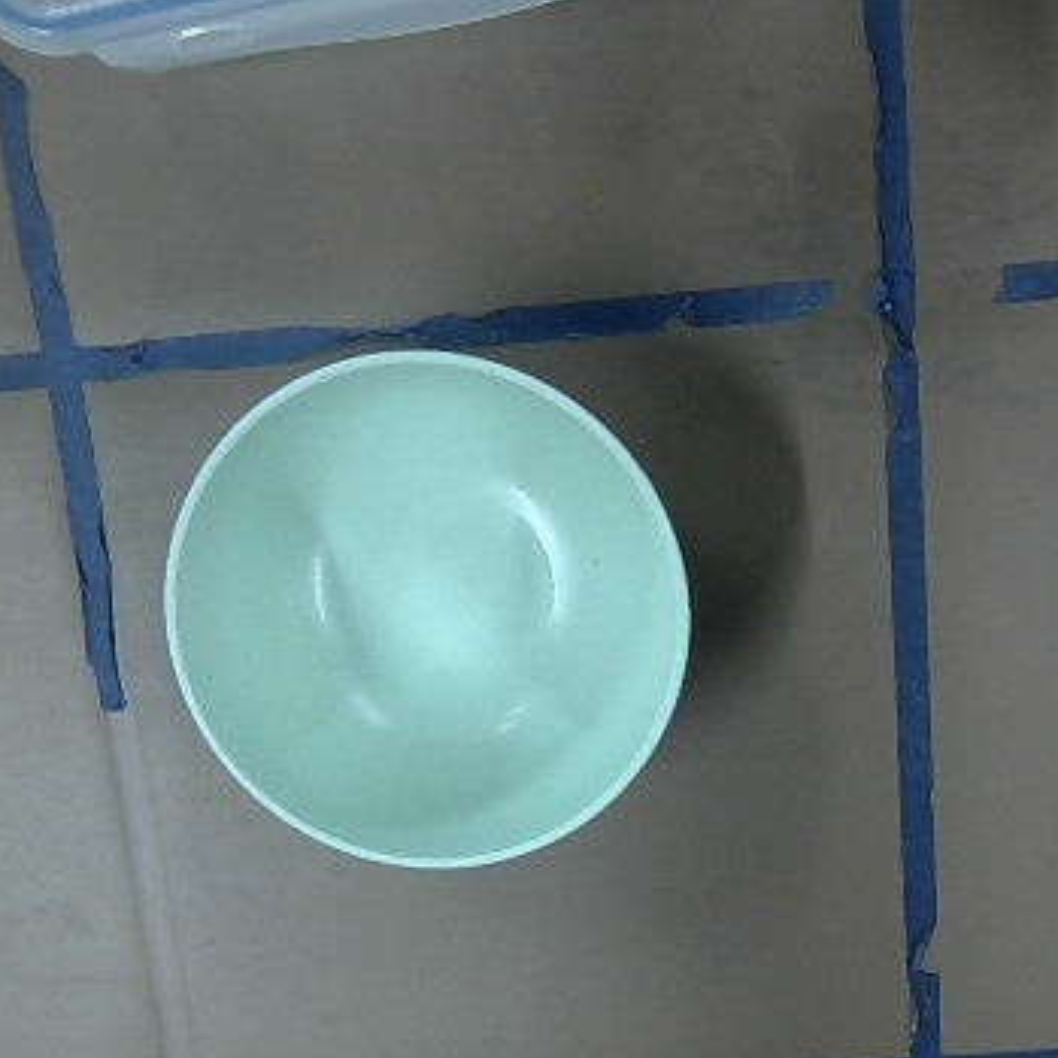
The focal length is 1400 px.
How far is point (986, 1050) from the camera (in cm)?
44.0
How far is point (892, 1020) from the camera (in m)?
0.439
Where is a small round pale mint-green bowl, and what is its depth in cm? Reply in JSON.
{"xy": [431, 613], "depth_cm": 40.8}
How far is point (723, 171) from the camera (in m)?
0.381
